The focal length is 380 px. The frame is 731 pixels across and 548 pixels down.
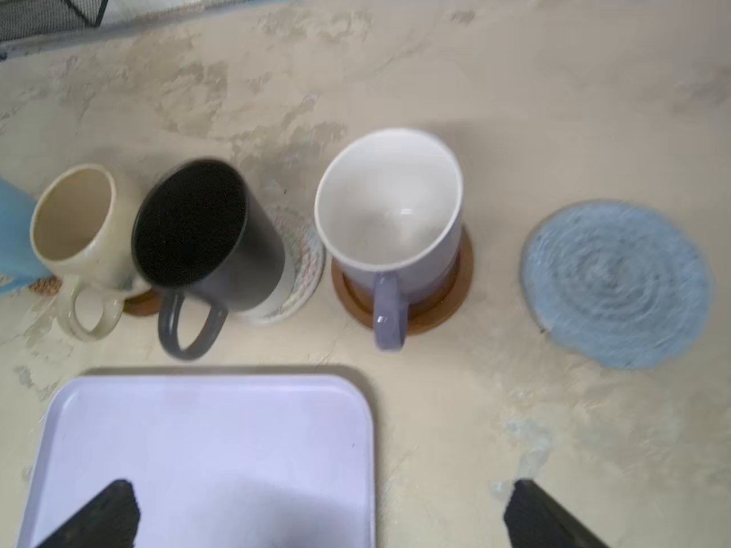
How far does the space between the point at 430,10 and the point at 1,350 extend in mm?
572

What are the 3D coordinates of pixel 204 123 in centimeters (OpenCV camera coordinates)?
(-18.7, -16.1, 42.7)

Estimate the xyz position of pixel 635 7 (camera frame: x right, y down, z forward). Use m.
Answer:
(0.222, -0.207, 0.358)

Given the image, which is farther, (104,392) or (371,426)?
(104,392)

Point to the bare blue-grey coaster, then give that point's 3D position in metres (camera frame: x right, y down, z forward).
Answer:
(618, 284), at (0.169, 0.008, 0.281)

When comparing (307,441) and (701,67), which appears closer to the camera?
(307,441)

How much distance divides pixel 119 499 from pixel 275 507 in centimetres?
22.0

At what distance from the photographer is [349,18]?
431 mm

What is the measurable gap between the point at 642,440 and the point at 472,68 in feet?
1.000

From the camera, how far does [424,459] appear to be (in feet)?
0.871

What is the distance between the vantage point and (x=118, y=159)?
17.31 inches

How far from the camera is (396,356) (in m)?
0.294

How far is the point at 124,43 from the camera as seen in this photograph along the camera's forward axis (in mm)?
521

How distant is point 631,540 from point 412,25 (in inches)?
16.93

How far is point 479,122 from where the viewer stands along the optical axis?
1.146 ft

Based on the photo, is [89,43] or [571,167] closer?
[571,167]

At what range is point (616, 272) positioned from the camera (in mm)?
284

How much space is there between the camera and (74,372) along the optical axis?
349mm
